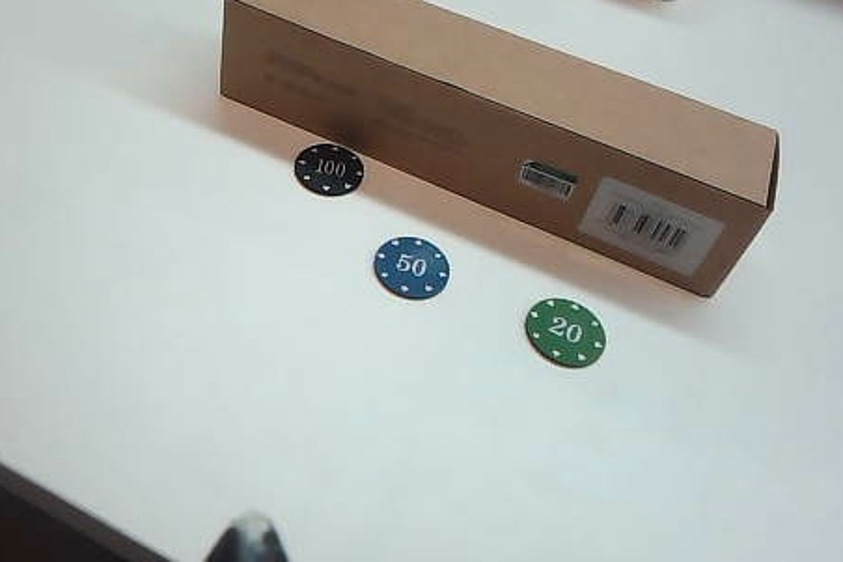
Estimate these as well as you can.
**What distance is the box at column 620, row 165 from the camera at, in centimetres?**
~41.3 centimetres

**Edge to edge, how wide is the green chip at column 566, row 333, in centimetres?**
~3.8 centimetres

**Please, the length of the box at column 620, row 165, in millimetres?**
~290 millimetres

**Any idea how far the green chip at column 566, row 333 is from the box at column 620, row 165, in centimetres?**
~8.6 centimetres

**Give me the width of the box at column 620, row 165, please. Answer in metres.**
~0.089 metres

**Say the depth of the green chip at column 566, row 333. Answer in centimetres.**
~41.0 centimetres

